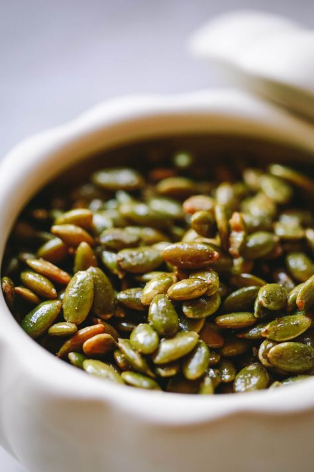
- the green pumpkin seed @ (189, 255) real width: 0.6 cm
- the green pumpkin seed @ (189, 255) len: 1.2 cm
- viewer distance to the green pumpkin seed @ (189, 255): 16.9 cm
